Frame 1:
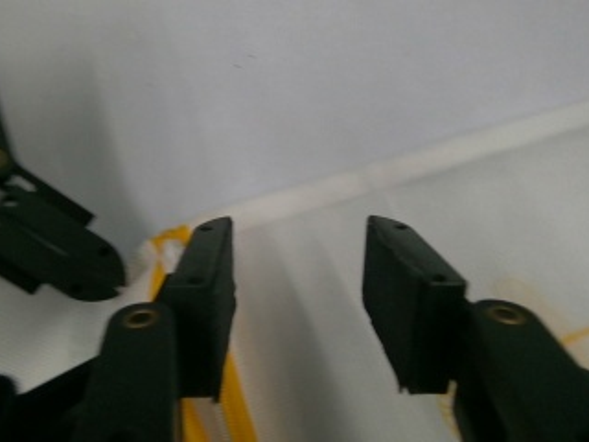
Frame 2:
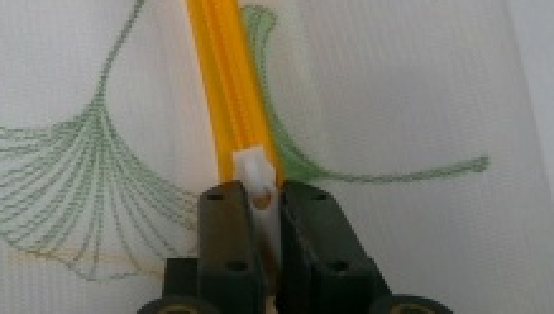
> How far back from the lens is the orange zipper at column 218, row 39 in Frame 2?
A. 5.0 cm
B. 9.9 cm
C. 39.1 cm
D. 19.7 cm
B.
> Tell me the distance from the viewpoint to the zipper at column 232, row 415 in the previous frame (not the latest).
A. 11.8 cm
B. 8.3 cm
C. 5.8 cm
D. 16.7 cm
A.
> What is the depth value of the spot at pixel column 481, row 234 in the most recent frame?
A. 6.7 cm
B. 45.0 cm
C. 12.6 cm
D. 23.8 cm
C.
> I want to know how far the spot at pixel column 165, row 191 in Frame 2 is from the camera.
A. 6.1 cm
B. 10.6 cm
B.
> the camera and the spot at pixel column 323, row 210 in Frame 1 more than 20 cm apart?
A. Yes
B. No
B.
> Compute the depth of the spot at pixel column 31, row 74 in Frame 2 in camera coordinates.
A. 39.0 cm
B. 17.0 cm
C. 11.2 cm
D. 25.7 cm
C.
